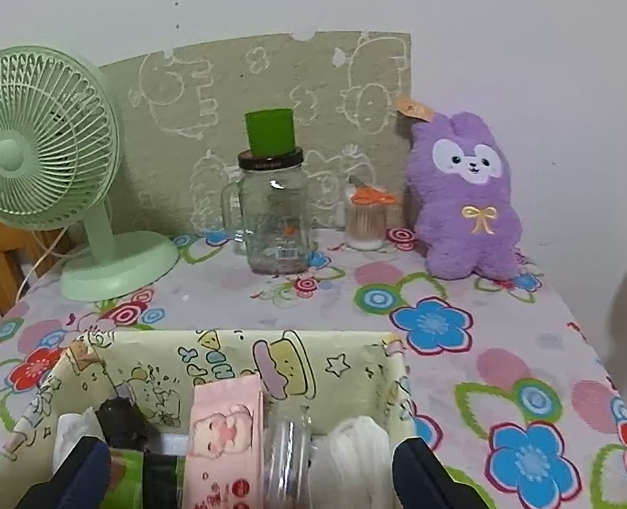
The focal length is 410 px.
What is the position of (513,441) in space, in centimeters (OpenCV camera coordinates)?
(15.4, 12.8, 25.2)

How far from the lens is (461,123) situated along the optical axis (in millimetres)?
498

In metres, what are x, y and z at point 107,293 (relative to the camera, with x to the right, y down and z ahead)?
(-0.248, 0.041, 0.448)

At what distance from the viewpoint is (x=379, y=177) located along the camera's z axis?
0.57 metres

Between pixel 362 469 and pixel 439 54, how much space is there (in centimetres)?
52.1

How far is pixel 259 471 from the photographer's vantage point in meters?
0.16

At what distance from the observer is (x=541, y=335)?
364 millimetres

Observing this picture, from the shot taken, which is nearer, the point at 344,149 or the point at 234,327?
the point at 234,327

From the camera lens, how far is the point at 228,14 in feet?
1.54

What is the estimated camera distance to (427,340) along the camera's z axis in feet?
1.18

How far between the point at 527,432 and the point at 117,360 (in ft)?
0.98

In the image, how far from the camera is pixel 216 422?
181mm

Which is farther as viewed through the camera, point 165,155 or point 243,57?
point 165,155

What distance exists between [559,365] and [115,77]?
647 mm

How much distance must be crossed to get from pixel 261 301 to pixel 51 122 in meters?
0.29

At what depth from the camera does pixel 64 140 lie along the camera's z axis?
1.082 feet

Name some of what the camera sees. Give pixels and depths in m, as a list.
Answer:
- purple plush rabbit (466,199): 0.446 m
- green packet (119,502): 0.149 m
- flowered tablecloth (512,370): 0.320 m

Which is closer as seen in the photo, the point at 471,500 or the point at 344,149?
the point at 471,500
